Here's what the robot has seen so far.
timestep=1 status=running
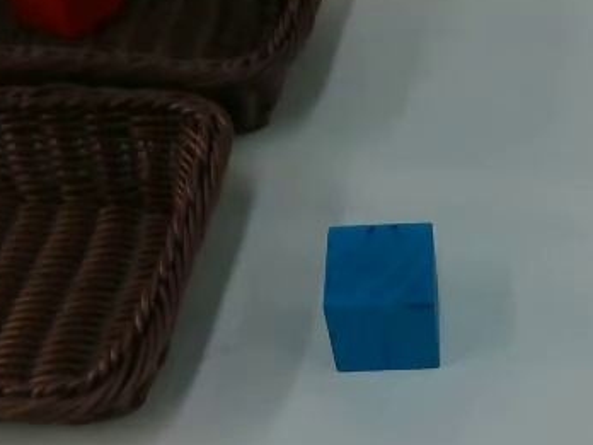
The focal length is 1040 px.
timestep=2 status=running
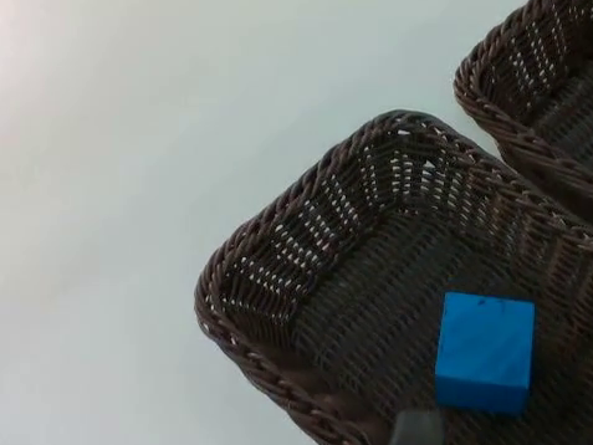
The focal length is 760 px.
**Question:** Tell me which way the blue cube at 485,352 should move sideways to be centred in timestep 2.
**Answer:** Left

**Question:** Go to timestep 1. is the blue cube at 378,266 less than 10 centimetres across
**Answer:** Yes

